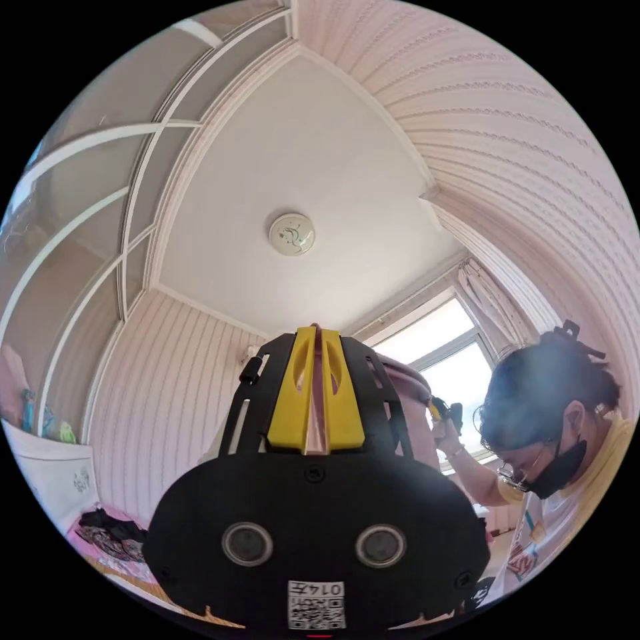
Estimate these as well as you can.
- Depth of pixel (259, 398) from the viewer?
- Its depth is about 71 millimetres.
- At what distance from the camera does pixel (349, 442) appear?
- Estimated at 60 millimetres.
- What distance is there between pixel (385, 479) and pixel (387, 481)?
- Around 1 millimetre.
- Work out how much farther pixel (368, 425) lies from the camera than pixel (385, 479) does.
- Something like 21 millimetres.
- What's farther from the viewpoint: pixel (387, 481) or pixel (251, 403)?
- Pixel (251, 403), it's more distant.
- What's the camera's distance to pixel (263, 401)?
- Depth: 70 millimetres.
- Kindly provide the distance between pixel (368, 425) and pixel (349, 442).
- 10 millimetres
